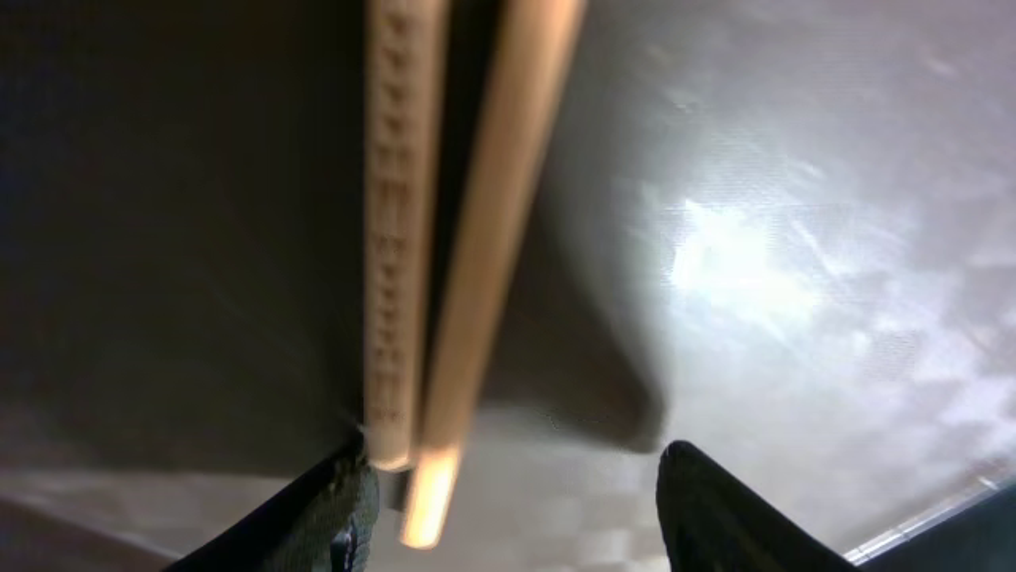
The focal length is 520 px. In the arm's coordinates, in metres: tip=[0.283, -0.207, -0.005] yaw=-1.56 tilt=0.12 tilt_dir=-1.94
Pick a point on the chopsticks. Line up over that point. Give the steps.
Chopsticks: at (473, 239)
Spot straight below the gripper: (507, 465)
Offset right in the picture ≈ -0.006 m
Offset up in the picture ≈ 0.046 m
Picture right, in the arm's axes = (cos(yaw), sin(yaw)) = (cos(-1.56), sin(-1.56)) = (0.011, -1.000)
Picture up, in the arm's axes = (-sin(yaw), cos(yaw)) = (1.000, 0.011)
Move = offset right × picture right + offset up × picture up = -0.006 × (0.011, -1.000) + 0.046 × (1.000, 0.011) = (0.046, 0.007) m
New position = tip + move = (0.283, -0.207) + (0.046, 0.007) = (0.329, -0.200) m
Distance to move = √(0.046² + 0.007²) = 0.047 m
Lined up already (within 0.02 m)? 0.047 ≥ 0.02, so no
